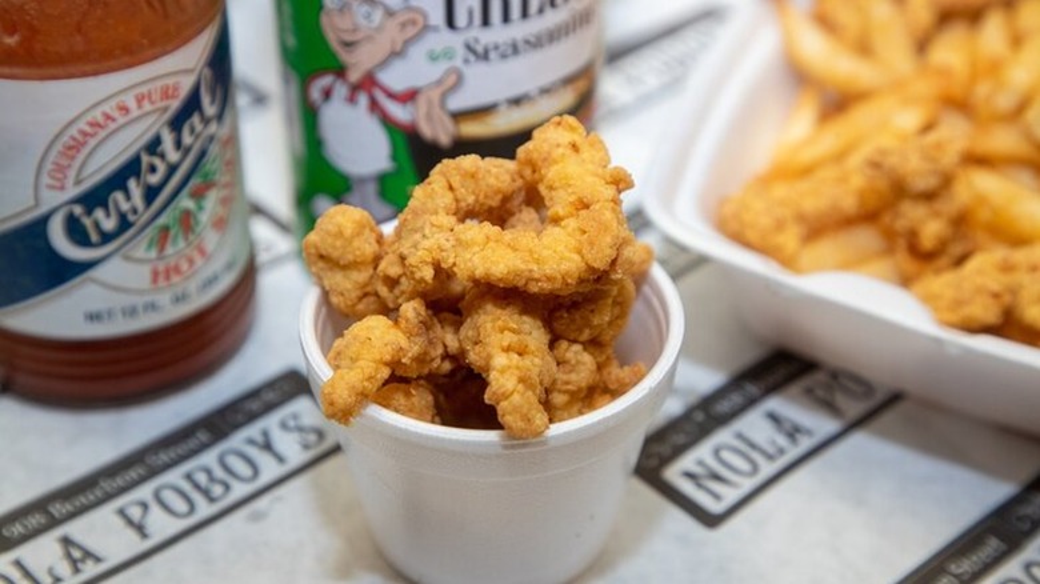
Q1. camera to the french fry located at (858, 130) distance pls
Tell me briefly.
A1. The estimated depth of the french fry located at (858, 130) from the camera is 19.1 in.

